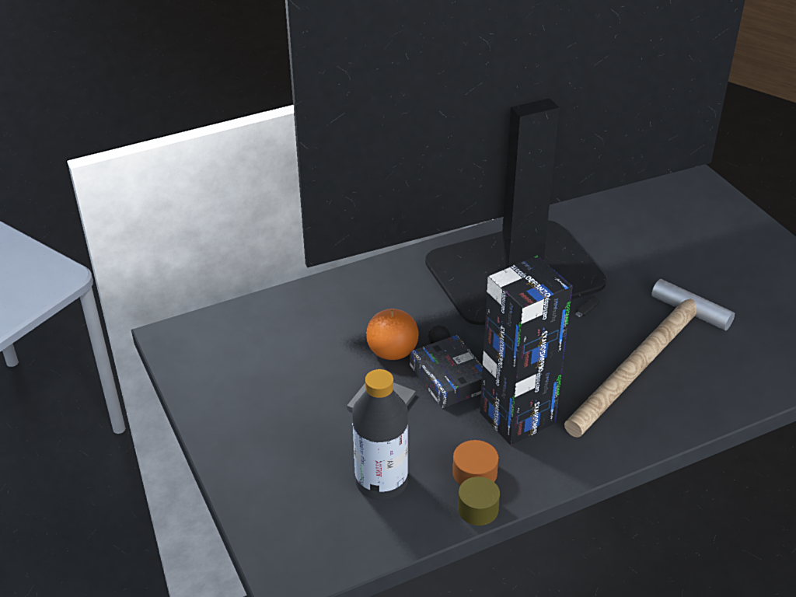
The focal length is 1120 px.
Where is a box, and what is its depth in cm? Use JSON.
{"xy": [524, 348], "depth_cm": 124.7}
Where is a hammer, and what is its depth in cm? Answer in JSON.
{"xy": [648, 350], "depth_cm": 143.6}
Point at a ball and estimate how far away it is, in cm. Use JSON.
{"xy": [438, 333], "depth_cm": 145.9}
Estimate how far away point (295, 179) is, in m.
1.70
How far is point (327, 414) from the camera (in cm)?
138.7
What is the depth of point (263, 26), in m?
4.13
